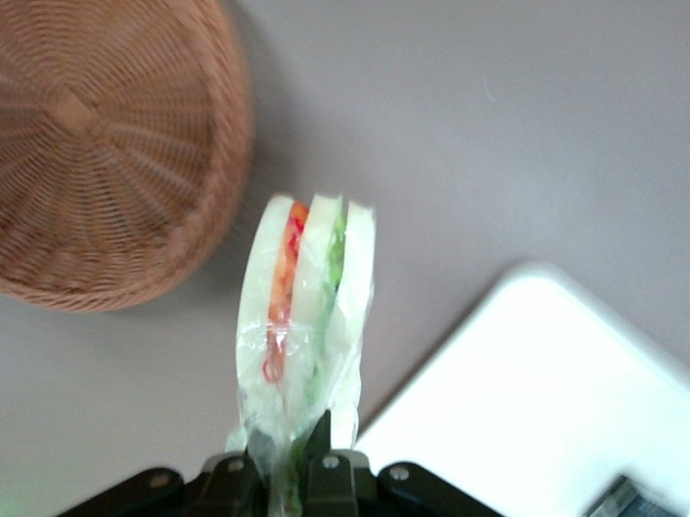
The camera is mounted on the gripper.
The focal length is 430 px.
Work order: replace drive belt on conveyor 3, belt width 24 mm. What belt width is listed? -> The listed belt width is 24 mm.
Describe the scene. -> A black gripper holds a wrapped sandwich with red and green fillings above a plain gray surface. A round woven basket sits at the upper left, and a bright white object with rounded corners is at the lower right. A small part of a dark object shows at the bottom right edge.
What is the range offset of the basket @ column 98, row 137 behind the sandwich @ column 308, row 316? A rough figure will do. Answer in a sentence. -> From the viewpoint, the basket @ column 98, row 137 is farther than the sandwich @ column 308, row 316 by approximately 21cm.
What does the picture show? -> It shows a gripper holding a wrapped sandwich over a gray surface, near a woven basket and a white object with rounded corners.
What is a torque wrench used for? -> It is used to tighten bolts or nuts to a specific torque.
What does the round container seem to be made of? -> Woven wicker
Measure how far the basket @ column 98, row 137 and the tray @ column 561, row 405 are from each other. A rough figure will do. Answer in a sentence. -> In the real scene, the basket @ column 98, row 137 and the tray @ column 561, row 405 are separated by 45cm, point to point.
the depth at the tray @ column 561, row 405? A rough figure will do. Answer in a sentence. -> The camera is separated from the tray @ column 561, row 405 by 38cm.
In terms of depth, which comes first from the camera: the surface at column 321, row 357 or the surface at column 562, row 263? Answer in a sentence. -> From the camera's viewpoint, the closer of the surface at column 321, row 357 and the surface at column 562, row 263 is the surface at column 321, row 357.
